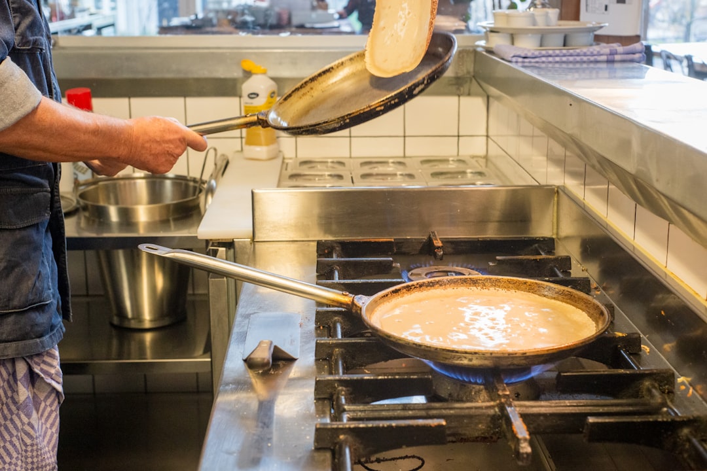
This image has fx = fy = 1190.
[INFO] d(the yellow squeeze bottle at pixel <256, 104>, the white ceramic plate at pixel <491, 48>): 0.53 m
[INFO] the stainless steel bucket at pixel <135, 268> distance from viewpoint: 2.42 m
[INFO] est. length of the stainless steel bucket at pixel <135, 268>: 0.32 m
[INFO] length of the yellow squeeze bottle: 0.21 m
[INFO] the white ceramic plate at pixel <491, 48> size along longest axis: 0.26 m
